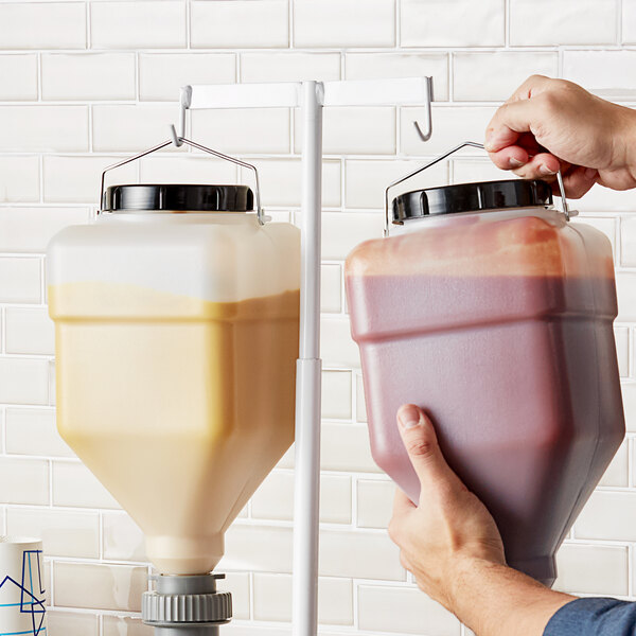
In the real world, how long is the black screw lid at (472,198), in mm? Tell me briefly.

My estimate is 106 millimeters.

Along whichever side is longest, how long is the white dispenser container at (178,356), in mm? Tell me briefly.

around 270 millimeters

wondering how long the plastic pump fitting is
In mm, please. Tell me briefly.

It's about 65 millimeters long.

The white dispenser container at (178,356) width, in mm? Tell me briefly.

Around 166 millimeters across.

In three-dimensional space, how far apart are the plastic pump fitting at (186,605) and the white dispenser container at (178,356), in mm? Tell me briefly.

Just about 185 millimeters.

